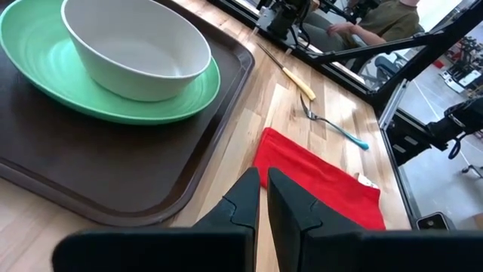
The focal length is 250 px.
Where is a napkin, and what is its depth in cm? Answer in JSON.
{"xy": [351, 197], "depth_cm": 39.4}
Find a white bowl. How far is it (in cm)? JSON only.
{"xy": [143, 48], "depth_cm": 36.3}
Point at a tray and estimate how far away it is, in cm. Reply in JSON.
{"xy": [116, 171], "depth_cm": 24.8}
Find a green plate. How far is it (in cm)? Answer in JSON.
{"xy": [38, 45], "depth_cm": 28.2}
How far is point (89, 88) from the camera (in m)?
0.284
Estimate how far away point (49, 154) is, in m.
0.228
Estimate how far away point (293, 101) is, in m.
0.525
